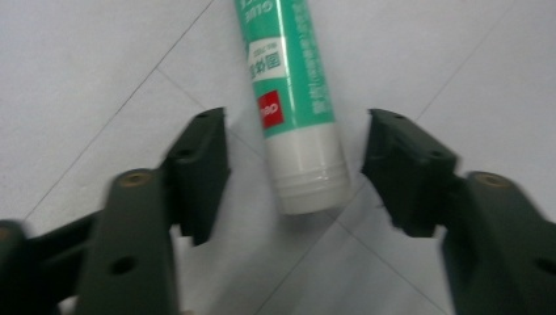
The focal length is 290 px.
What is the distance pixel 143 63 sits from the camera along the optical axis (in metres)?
0.11

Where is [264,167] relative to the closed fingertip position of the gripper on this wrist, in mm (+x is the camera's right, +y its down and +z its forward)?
(-10, 8, 3)

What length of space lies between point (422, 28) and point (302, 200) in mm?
83

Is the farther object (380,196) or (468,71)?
(468,71)

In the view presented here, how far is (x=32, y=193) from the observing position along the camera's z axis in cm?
11.0

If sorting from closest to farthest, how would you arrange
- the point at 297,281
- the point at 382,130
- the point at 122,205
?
the point at 122,205 < the point at 382,130 < the point at 297,281

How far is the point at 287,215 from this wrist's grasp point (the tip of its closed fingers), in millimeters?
27

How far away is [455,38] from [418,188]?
0.08m

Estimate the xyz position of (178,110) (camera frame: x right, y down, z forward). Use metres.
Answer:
(-0.039, -0.018, 0.111)

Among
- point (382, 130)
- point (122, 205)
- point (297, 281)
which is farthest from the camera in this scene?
point (297, 281)

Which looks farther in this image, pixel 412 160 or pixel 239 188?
pixel 239 188

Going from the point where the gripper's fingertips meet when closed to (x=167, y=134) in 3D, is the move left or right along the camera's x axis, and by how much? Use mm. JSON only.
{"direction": "left", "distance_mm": 48}

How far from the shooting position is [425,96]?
11.0cm

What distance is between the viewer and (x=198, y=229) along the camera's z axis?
0.07 metres

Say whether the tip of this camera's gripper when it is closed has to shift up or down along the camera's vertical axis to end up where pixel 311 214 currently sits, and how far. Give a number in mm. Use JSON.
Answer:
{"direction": "down", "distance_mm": 27}

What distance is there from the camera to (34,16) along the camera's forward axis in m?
0.11

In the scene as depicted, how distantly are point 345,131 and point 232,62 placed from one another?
0.05 metres

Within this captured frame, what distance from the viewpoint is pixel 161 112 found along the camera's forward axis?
111 mm

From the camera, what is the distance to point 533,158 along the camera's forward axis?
110 millimetres

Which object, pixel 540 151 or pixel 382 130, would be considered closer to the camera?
pixel 382 130

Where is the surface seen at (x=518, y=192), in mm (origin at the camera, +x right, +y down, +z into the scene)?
(55, 8, 64)

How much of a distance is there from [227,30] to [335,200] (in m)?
0.08

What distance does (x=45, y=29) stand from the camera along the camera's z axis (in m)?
0.11

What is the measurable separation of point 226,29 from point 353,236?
95 millimetres

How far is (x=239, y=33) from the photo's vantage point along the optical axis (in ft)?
0.37

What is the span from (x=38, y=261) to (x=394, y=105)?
4.54 inches

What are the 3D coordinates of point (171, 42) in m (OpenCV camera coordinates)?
(-0.042, -0.045, 0.112)
